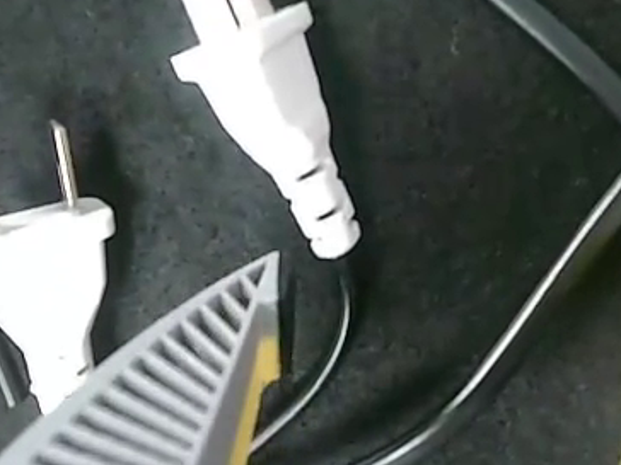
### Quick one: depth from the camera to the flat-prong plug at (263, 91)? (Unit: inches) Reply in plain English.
Its depth is about 4.3 inches.

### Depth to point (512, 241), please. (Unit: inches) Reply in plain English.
I'd estimate 4.9 inches.

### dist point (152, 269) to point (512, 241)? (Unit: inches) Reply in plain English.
About 2.4 inches apart.

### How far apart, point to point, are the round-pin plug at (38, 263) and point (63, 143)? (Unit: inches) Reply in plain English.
Around 0.8 inches.

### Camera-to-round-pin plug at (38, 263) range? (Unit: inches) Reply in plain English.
Estimated at 4.9 inches.

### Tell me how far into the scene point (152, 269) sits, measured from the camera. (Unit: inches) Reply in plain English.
About 5.4 inches.

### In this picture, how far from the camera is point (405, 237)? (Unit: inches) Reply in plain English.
Maybe 5.1 inches.

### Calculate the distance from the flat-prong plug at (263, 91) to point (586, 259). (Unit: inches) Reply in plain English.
2.2 inches

